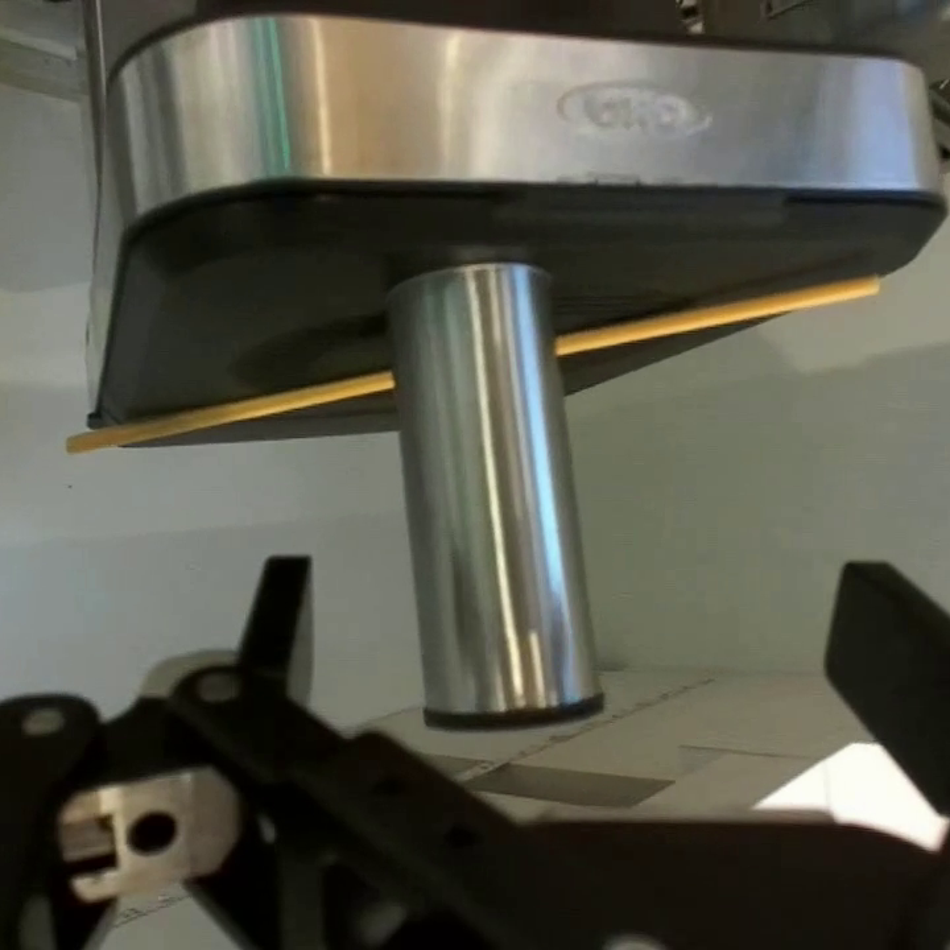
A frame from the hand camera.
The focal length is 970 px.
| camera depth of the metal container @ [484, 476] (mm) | 168 |
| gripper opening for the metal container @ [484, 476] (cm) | 3.0 |
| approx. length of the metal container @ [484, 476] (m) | 0.080 |
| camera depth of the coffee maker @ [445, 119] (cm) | 15.5 |
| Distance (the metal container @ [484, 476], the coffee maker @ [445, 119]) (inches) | 2.3 |
